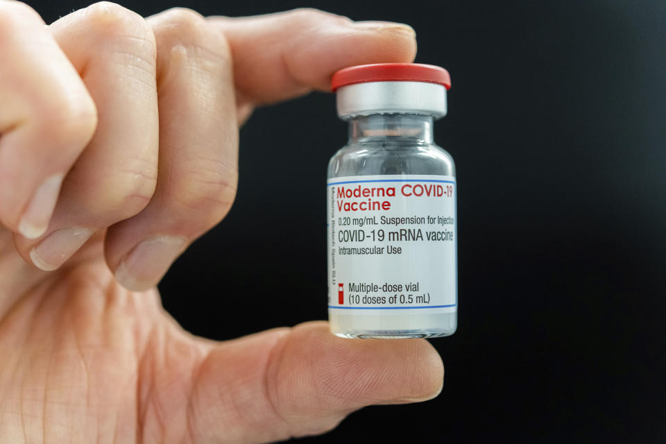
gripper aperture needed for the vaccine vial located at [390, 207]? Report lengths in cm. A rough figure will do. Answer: The vaccine vial located at [390, 207]: about 2 centimetres.
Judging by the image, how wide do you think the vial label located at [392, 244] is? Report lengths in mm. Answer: Something like 23 millimetres.
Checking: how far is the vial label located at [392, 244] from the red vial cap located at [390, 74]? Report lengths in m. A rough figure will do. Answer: roughly 0.03 metres
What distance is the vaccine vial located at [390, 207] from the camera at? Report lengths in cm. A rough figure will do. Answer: Around 17 centimetres.
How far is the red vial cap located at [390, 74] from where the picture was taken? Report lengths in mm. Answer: Somewhere near 176 millimetres.
